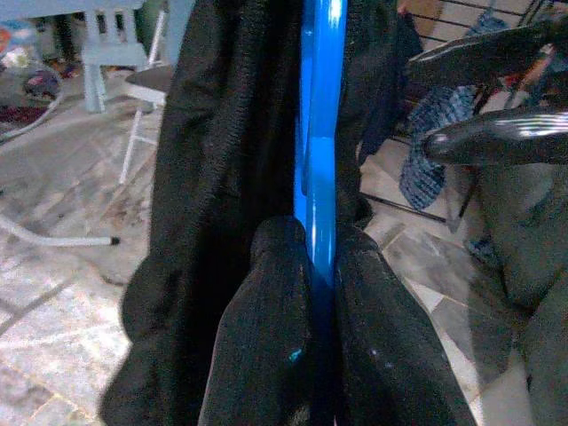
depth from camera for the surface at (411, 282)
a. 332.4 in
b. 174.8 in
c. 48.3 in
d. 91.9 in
c. 48.3 in
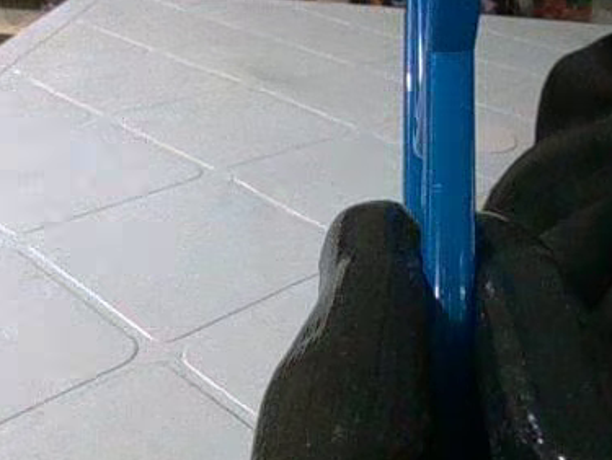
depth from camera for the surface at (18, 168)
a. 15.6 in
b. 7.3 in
a. 15.6 in
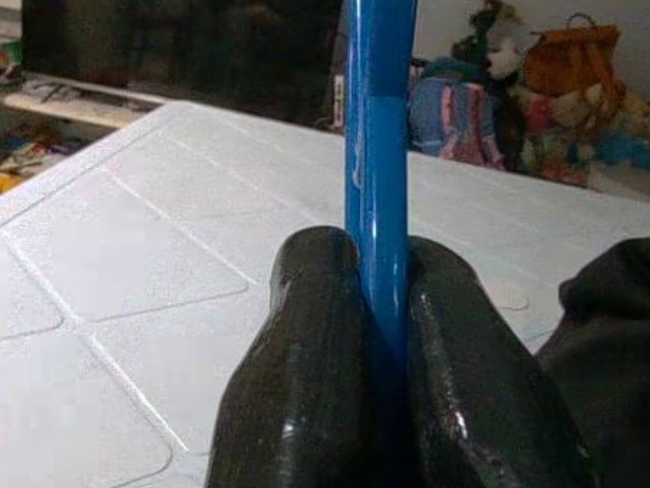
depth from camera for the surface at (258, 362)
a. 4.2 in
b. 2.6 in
b. 2.6 in
